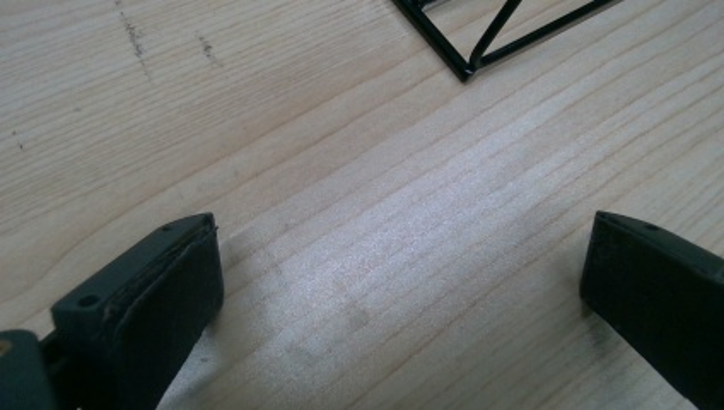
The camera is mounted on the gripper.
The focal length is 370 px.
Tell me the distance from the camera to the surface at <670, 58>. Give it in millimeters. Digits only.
124
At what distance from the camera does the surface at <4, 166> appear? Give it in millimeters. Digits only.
113
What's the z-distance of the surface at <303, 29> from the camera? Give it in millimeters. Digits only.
130
